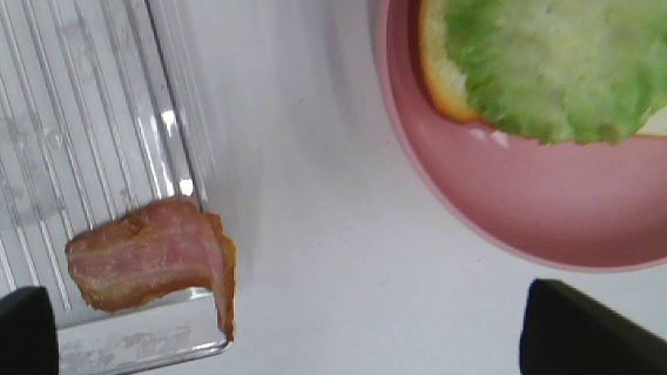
from the camera's view, the slice is, relative to the bacon, on the right.
From the plate @ (571, 206), the jaws are off to the left as seen in the photo.
Gripper direction (vertical, image) to get away from the slice: down.
Vertical direction in the photo, the slice to the bacon: down.
The vertical direction in the picture that takes the plate @ (571, 206) to the slice is up.
